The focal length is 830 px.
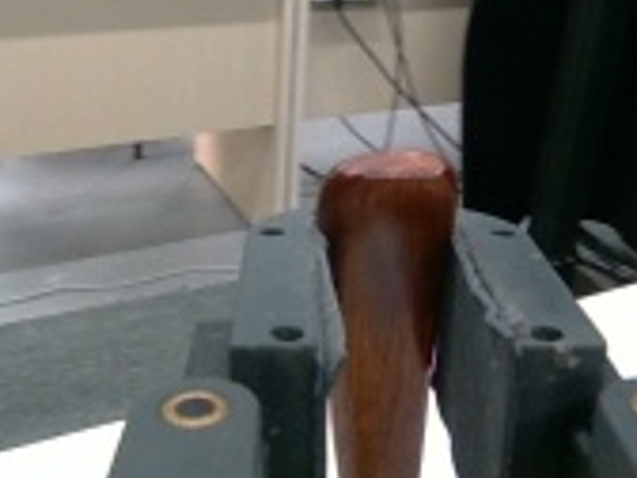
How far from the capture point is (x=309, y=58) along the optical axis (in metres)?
1.741

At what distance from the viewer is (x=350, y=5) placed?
1704 millimetres

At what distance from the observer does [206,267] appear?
188.7 cm

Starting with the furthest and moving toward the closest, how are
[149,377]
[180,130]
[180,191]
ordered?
[180,191], [180,130], [149,377]

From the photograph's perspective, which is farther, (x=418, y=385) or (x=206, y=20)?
(x=206, y=20)

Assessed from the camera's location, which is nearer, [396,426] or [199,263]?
[396,426]

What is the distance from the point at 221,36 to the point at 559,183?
0.736 metres

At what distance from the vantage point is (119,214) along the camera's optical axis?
81.80 inches

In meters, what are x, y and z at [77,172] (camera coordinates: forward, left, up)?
(2.258, 0.664, 0.184)

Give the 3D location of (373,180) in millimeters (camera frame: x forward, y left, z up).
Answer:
(97, -6, 7)

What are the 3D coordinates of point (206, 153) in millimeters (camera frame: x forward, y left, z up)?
(2275, 310, 237)

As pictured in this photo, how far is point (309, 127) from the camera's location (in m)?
2.577

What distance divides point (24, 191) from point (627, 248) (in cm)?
148.9

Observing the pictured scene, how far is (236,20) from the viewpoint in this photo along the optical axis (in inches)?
64.11

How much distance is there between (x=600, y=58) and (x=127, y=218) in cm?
118.1

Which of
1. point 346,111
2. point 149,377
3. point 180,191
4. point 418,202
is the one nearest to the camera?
point 418,202

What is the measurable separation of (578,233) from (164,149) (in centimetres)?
123.6

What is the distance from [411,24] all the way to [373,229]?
1762 mm

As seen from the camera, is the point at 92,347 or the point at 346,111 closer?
the point at 92,347

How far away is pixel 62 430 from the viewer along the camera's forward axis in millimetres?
1394

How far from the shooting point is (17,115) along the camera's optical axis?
5.007 feet

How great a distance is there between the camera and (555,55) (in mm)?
1587
